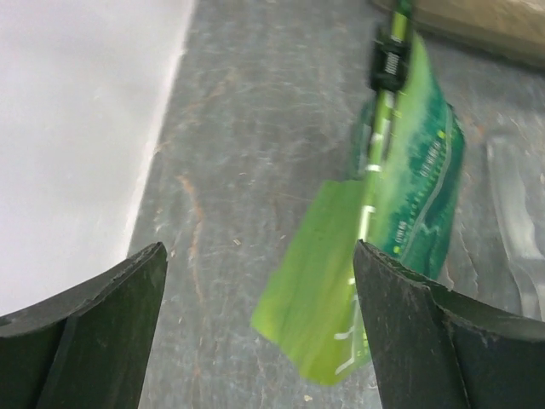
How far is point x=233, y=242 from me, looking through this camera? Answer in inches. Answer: about 18.7in
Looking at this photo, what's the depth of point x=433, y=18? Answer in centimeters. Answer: about 31.8cm
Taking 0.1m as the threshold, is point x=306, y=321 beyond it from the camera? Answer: yes
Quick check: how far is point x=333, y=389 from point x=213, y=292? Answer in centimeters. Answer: about 18.8cm
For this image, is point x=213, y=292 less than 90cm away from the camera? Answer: yes
